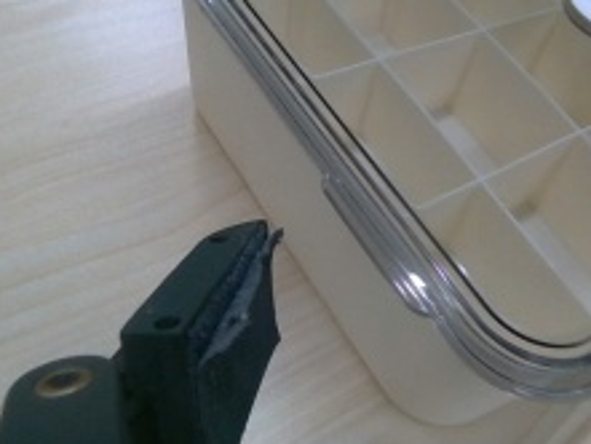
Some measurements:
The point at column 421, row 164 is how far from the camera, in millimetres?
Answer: 220 millimetres
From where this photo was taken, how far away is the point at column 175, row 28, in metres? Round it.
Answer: 0.28 metres
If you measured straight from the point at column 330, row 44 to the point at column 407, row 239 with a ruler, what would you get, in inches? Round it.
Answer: 5 inches
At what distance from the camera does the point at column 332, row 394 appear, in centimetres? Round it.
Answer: 20 centimetres
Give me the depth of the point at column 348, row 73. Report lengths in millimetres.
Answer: 216 millimetres
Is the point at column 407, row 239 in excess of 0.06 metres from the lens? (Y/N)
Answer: Y
